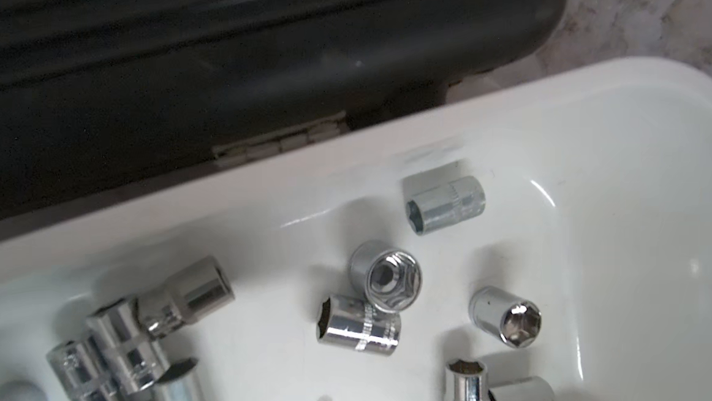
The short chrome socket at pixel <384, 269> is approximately 2.4 cm in width.
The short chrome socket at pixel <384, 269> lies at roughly 13.2 cm from the camera.
